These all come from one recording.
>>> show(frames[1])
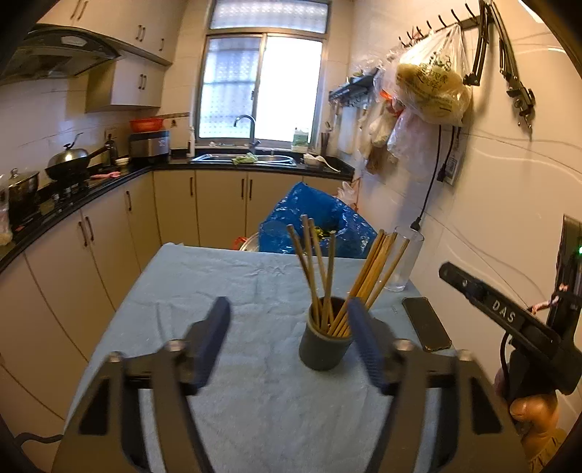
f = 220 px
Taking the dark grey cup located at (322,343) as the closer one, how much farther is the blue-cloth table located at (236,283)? 8.0 in
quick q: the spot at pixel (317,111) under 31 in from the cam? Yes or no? no
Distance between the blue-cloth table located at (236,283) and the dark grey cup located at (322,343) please 10.4 in
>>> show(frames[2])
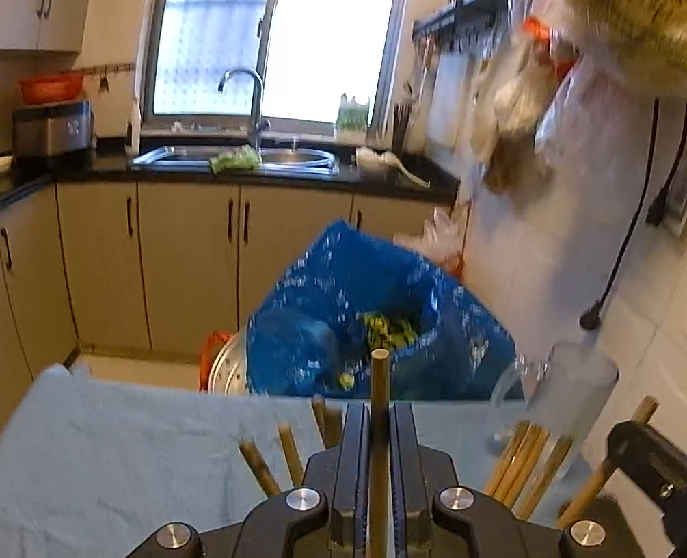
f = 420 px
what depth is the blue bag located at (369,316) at 31.5 in
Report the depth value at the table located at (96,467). 13.6 in
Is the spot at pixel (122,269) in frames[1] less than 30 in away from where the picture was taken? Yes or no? no
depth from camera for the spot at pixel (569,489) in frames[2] 15.3 in
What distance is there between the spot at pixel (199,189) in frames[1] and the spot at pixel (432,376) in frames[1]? 63.0 in
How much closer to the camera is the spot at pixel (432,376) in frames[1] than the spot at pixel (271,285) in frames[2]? 55.2 in
